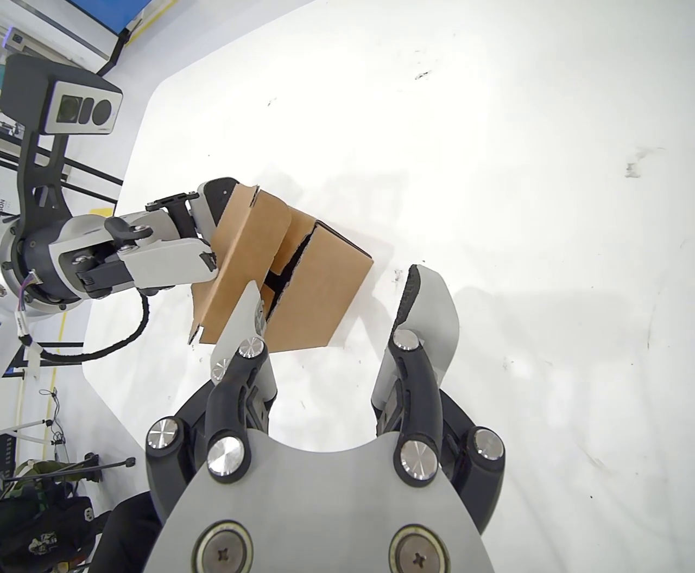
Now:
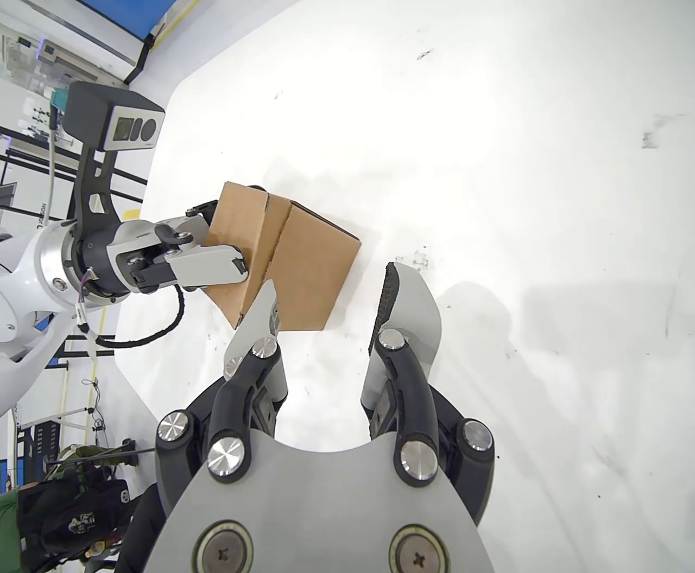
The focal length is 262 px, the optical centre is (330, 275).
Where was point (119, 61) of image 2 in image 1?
[91, 54]
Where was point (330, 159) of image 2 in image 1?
[326, 169]
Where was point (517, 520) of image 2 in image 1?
[515, 521]
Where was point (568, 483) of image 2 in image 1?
[562, 483]
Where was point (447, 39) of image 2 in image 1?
[445, 61]
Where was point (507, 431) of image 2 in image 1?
[505, 437]
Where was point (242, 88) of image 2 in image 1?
[232, 91]
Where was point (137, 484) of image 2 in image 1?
[101, 501]
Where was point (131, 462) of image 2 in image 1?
[93, 478]
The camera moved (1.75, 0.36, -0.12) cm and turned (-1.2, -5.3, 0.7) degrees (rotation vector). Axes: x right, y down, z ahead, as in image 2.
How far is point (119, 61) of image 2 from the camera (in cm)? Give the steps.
In image 1: (91, 54)
Lens distortion: too large to triangulate
Depth by eye ≈ 250.1 cm
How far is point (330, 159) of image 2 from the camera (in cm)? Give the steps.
In image 1: (326, 169)
Lens distortion: small
With the camera's turn undone = (326, 169) rotated by (1.2, 5.3, -0.7) degrees = (349, 162)
Shift in x = 349 − 330 = 19 px
Pixels from centre = 349 − 330 = 19 px
Depth = (focal length × move right − pixels from centre × move ahead) ÷ shift = (262 × 1.75 − 19 × (-0.12)) ÷ 19 = (458.5 − (-2.28)) ÷ 19 = 460.78 ÷ 19 = 24.3 cm
